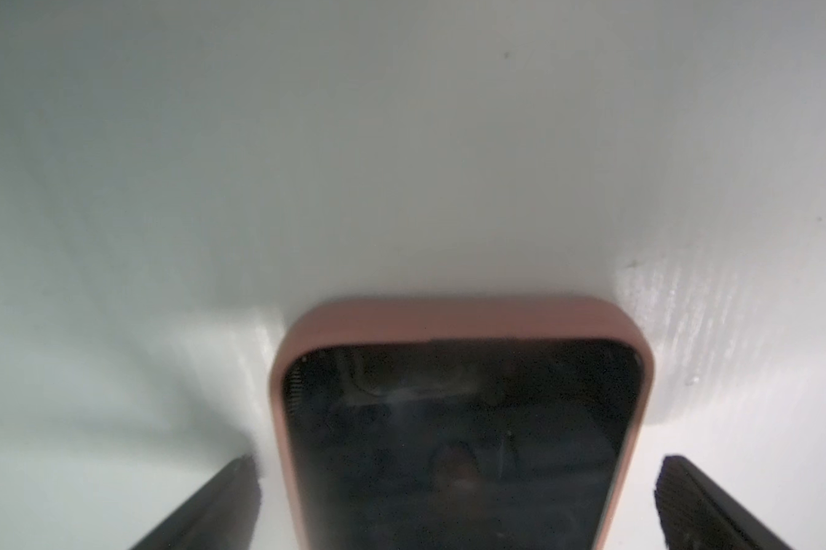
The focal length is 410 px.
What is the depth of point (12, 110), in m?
0.06
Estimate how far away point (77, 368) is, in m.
0.08
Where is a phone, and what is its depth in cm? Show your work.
Pixel: (459, 414)
Edges: (280, 453), (631, 453)
Span in pixels = 631 - 280 = 351 px
Physical span ≈ 7.4 cm
Depth = focal length × physical span / span in pixels = 410 × 7.4 / 351 = 8.6 cm
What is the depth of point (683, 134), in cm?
7.2
